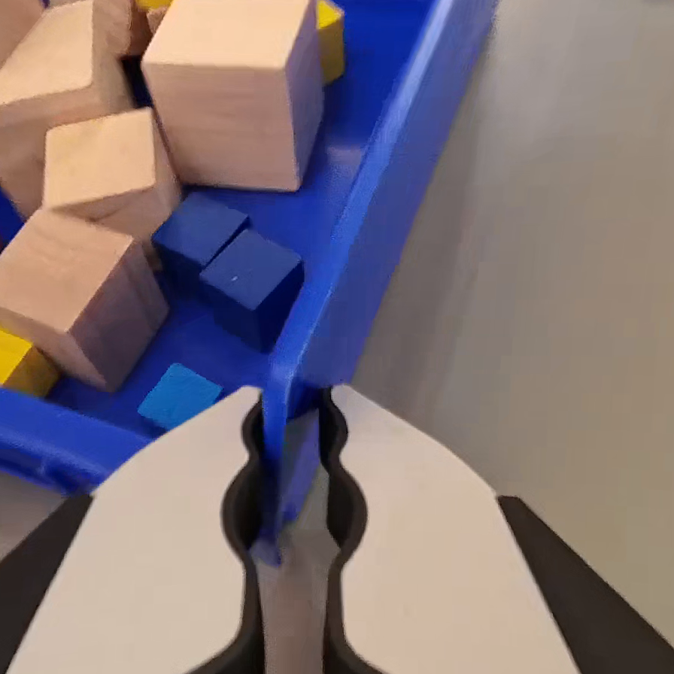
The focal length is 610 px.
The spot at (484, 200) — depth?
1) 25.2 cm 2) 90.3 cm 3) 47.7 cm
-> 1) 25.2 cm
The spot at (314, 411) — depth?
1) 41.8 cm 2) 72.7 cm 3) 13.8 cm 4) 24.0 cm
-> 3) 13.8 cm
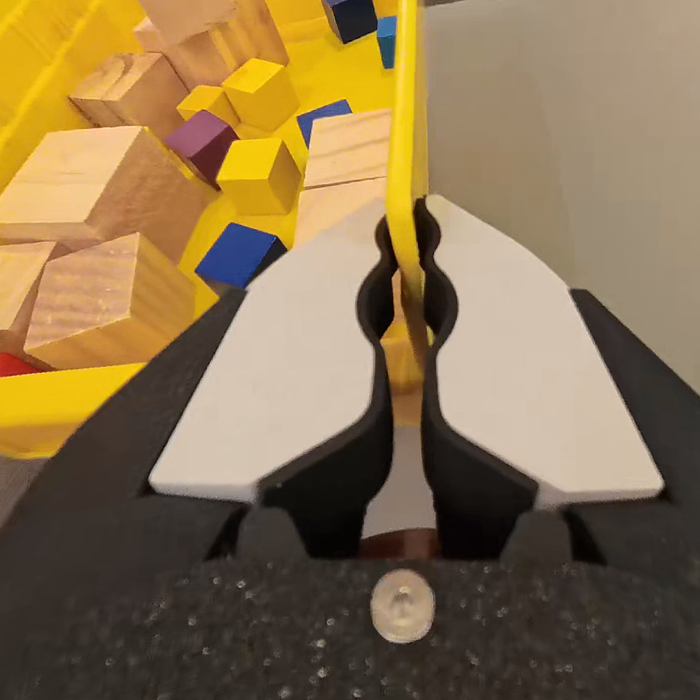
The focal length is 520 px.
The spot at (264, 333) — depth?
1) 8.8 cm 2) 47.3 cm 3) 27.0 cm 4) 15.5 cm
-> 1) 8.8 cm
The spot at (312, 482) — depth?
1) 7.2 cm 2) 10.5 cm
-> 1) 7.2 cm
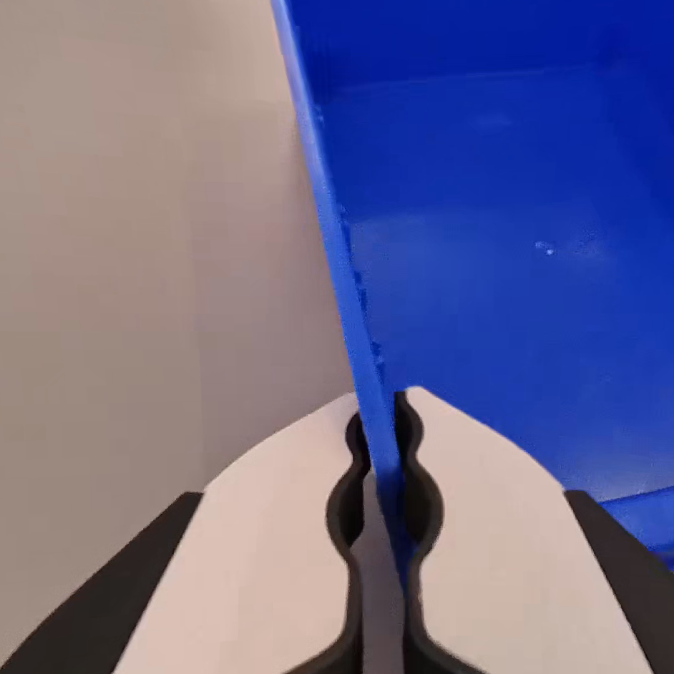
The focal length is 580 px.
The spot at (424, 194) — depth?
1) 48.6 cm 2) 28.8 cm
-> 2) 28.8 cm
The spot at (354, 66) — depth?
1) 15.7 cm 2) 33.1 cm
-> 2) 33.1 cm
